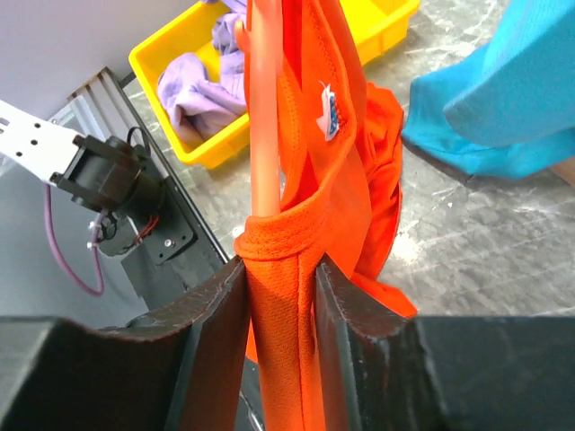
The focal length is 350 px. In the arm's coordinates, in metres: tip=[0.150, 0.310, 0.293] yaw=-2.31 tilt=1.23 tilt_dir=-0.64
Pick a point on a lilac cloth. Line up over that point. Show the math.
Lilac cloth: at (200, 107)
Going straight down, the gripper lands at: (281, 257)
Gap right in the picture ≈ -0.176 m
Gap up in the picture ≈ 0.243 m
Picture right, in the arm's axes = (cos(yaw), sin(yaw)) = (cos(-2.31), sin(-2.31)) = (-0.674, -0.739)
Picture up, in the arm's axes = (-sin(yaw), cos(yaw)) = (0.739, -0.674)
Move = gap right * picture right + gap up * picture up = -0.176 * (-0.674, -0.739) + 0.243 * (0.739, -0.674) = (0.298, -0.034) m
Target = tip + move = (0.150, 0.310) + (0.298, -0.034) = (0.448, 0.276) m
Distance to move = sqrt(0.298^2 + (-0.034)^2) = 0.300 m
Lined up before the move (within 0.02 m)? 0.300 >= 0.02, so no
